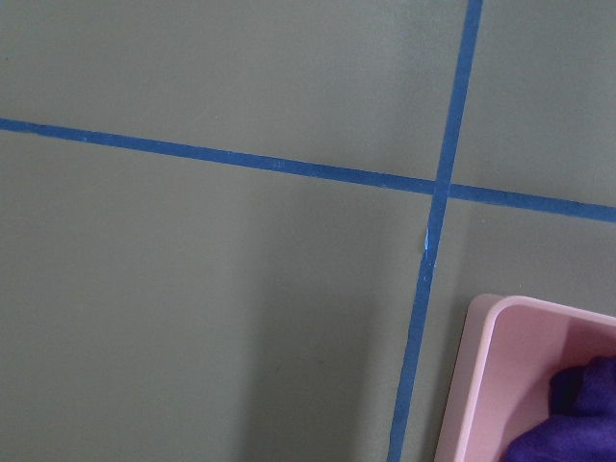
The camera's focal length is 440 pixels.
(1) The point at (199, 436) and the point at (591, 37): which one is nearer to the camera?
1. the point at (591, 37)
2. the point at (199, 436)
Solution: 1. the point at (591, 37)
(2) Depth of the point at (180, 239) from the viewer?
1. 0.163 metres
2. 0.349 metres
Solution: 2. 0.349 metres
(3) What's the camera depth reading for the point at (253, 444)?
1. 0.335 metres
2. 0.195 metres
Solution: 1. 0.335 metres
